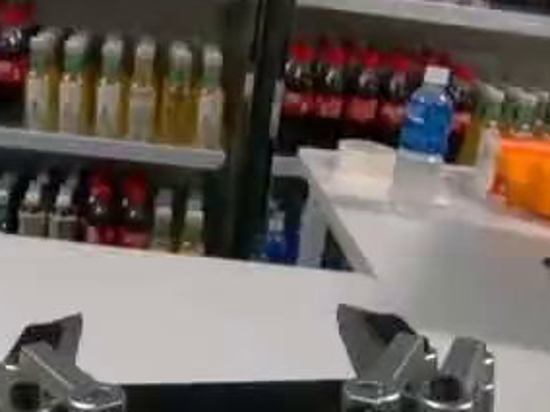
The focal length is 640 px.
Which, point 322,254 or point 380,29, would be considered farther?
point 380,29

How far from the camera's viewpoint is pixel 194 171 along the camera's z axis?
157.7cm

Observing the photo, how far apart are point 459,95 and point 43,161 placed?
98.8 centimetres

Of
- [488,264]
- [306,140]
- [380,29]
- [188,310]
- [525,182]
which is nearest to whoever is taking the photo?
[188,310]

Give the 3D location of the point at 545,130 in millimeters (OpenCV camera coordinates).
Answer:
(599, -170, 1510)

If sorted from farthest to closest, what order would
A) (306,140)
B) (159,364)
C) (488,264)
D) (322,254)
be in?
(306,140) → (322,254) → (488,264) → (159,364)

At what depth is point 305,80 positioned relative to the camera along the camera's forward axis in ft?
4.569

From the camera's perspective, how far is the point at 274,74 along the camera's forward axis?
1.237 meters

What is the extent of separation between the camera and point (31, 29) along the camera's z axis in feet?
4.351

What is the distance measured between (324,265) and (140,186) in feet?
1.469

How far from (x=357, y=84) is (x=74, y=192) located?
67.3cm

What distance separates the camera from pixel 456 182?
118.3cm

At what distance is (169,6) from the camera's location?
160.0cm

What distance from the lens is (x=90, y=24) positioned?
5.175 feet

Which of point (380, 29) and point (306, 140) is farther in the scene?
point (380, 29)

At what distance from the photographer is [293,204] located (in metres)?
1.536

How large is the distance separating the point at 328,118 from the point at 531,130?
46.3 cm

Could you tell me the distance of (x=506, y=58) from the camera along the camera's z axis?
1741 millimetres

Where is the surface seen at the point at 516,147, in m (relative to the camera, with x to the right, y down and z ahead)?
(0.387, -0.095, 1.090)

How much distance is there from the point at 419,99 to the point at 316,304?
16.07 inches

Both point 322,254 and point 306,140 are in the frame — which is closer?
point 322,254

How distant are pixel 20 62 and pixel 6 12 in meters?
0.117

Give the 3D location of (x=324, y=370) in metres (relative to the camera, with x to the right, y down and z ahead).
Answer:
(0.036, 0.125, 0.501)
